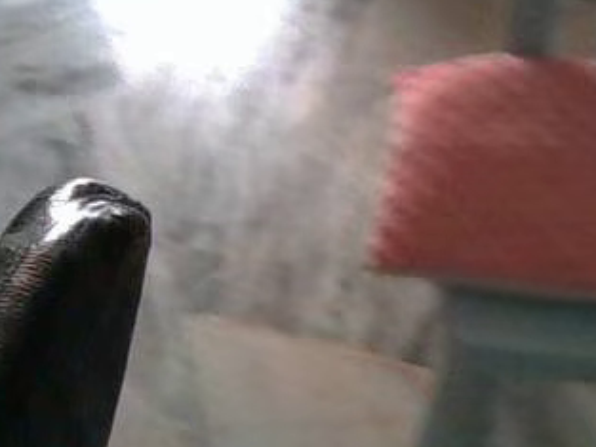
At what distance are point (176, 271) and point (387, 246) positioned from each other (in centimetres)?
47.3

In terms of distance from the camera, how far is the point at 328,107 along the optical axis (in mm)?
1167

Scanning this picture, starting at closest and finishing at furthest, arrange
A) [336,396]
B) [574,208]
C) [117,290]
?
[117,290] → [574,208] → [336,396]

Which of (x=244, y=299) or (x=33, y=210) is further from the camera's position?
(x=244, y=299)

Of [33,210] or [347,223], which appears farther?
[347,223]

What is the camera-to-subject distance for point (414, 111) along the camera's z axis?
0.643 meters

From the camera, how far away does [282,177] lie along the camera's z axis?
3.552 ft

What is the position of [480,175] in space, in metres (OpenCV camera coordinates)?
(0.138, -0.036, 0.577)

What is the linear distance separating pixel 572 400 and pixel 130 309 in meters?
0.824

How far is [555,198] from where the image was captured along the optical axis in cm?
55.8

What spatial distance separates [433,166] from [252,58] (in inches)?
28.58

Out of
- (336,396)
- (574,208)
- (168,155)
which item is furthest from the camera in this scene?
(168,155)

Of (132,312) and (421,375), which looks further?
(421,375)

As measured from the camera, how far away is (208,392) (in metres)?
0.890

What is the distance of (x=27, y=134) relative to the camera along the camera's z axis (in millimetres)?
1199

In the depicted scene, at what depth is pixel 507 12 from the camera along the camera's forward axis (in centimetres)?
65.3

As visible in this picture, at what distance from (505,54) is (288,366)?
43.1cm

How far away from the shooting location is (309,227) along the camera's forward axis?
3.341 feet

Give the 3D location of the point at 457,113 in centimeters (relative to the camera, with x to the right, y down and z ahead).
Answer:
(12.9, -8.8, 61.7)

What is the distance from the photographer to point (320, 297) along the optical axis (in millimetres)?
949

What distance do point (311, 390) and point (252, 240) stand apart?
22.6cm

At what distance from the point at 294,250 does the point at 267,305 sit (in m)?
0.086

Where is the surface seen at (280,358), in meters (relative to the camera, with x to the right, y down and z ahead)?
(-0.017, 0.154, 0.904)
